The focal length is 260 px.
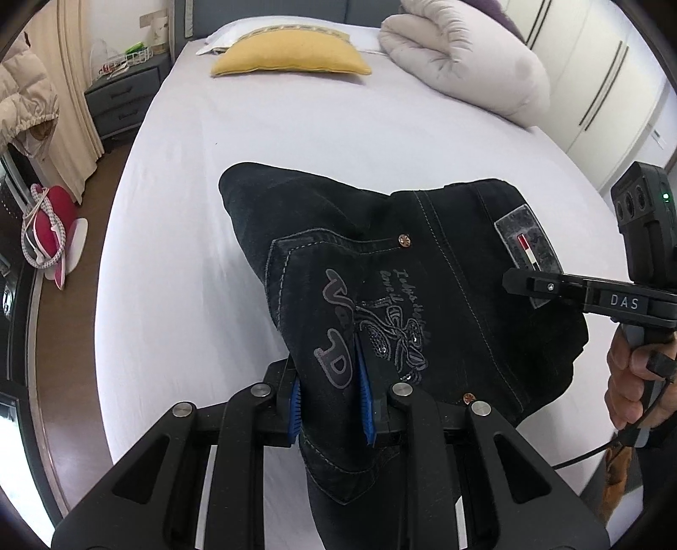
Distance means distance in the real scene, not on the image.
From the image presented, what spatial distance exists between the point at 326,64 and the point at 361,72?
0.333ft

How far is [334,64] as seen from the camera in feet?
1.77

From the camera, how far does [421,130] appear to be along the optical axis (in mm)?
446

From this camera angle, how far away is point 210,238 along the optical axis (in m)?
0.25

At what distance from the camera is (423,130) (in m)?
0.45

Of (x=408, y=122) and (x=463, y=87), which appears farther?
(x=463, y=87)

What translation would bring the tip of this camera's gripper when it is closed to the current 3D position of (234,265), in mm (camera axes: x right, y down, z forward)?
(-95, -46, 108)

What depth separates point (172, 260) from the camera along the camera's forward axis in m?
0.23

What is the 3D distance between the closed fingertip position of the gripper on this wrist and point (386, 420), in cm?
6.5

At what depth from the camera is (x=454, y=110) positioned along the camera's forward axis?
0.59 m

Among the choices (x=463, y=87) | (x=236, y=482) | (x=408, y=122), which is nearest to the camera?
(x=236, y=482)

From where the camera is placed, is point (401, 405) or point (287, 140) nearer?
point (401, 405)

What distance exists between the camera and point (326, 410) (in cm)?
9.1

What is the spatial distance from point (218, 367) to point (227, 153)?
0.911ft

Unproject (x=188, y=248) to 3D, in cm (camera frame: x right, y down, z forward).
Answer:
(-15.2, -3.1, 24.4)

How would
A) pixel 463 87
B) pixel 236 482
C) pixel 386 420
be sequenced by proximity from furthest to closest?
1. pixel 463 87
2. pixel 386 420
3. pixel 236 482

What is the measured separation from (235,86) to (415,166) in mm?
448

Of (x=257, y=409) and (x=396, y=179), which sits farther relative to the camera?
(x=396, y=179)

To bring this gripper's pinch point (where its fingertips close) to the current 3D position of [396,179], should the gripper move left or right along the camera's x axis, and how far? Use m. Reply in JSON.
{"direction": "right", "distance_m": 0.089}

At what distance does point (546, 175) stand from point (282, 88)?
2.518ft

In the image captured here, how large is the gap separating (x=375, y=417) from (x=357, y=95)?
619 mm

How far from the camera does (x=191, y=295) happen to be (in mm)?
221

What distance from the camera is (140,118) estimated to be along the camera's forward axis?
0.99 m

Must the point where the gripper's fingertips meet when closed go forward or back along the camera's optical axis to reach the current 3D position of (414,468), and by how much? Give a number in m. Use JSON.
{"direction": "back", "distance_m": 0.083}

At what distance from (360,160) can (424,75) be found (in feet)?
2.52

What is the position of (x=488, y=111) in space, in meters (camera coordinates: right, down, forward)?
(0.601, -0.643, 0.724)

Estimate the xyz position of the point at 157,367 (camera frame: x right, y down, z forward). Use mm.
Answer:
(-155, 80, 183)
